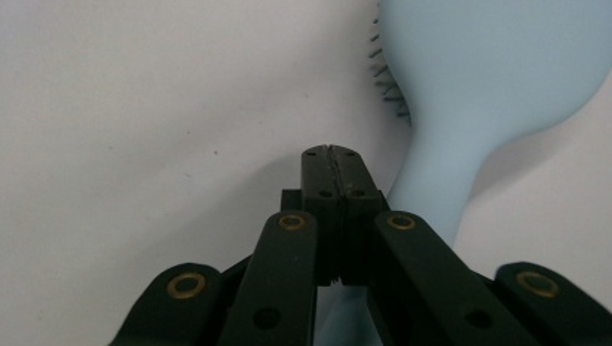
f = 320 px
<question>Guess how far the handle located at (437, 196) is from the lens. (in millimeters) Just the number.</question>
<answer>92</answer>
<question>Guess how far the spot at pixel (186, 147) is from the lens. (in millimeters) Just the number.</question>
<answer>117</answer>
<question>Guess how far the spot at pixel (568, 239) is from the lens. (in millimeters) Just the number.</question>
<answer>117</answer>
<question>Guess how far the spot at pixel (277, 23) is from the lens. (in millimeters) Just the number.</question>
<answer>128</answer>
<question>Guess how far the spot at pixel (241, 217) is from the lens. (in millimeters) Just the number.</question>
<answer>113</answer>
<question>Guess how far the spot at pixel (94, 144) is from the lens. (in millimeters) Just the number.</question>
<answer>116</answer>
